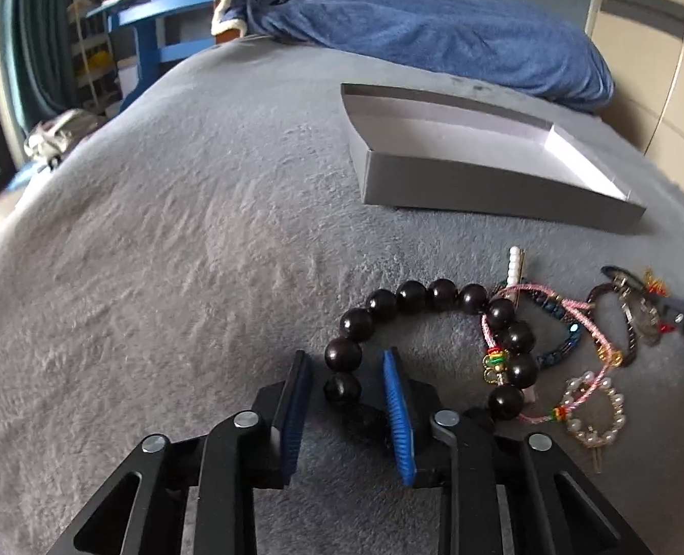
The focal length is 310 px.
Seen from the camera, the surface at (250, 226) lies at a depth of 173 millimeters.
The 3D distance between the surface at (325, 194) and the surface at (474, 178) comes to 95 millimeters.
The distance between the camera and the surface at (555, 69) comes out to 665 millimeters.
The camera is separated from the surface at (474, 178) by 173 millimeters.
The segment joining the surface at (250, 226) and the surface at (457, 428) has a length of 148 millimeters.
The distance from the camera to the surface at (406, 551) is 70 millimeters.
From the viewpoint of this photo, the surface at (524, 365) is 107 millimeters away.
